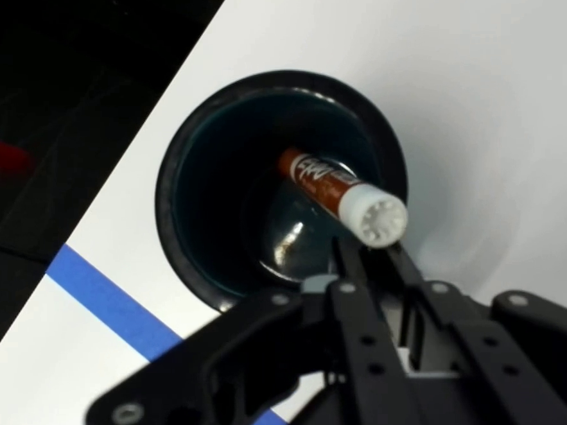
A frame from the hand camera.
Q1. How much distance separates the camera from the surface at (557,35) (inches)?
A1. Approx. 10 in

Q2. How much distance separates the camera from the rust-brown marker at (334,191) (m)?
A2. Approx. 0.17 m

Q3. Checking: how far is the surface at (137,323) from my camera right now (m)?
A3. Approx. 0.29 m

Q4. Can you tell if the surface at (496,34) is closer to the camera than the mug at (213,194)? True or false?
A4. False

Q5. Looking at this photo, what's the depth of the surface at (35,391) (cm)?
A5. Approx. 30 cm

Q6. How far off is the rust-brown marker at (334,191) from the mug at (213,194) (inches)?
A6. Approx. 3 in

